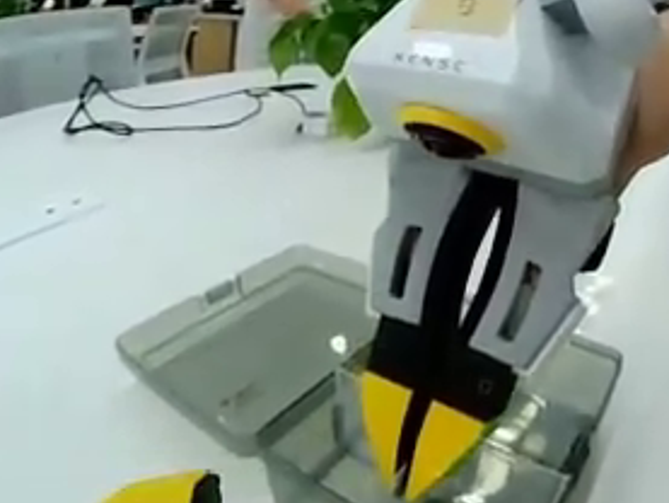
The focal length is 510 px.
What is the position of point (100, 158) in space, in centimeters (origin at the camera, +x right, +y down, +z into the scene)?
(-32.8, -12.0, 63.5)

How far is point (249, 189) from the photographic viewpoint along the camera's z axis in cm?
54.9

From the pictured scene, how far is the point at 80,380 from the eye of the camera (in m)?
0.277

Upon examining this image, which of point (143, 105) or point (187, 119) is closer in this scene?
point (187, 119)

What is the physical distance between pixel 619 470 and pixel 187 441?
8.91 inches

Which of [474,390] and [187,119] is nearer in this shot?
[474,390]

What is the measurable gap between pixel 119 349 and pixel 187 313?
5.0 cm

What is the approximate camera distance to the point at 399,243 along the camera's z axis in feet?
0.587

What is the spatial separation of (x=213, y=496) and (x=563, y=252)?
0.120 m

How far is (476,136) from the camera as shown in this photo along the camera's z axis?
0.113 m

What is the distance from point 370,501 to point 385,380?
0.077m

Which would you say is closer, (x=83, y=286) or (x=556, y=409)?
(x=556, y=409)

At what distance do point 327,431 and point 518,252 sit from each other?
13.2cm

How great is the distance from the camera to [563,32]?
0.330 ft

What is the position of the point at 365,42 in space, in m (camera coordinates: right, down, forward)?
(0.005, -0.050, 0.117)

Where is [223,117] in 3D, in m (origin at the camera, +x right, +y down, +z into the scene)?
(-0.199, -0.221, 0.838)

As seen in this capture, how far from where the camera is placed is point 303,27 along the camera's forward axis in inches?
26.34

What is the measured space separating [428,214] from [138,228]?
358 millimetres

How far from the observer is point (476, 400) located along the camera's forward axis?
15.5 cm

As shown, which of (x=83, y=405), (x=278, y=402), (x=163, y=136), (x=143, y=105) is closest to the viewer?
(x=278, y=402)

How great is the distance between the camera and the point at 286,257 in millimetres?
357

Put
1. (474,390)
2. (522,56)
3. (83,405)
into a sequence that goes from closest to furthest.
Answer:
(522,56) < (474,390) < (83,405)

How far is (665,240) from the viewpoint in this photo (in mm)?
488
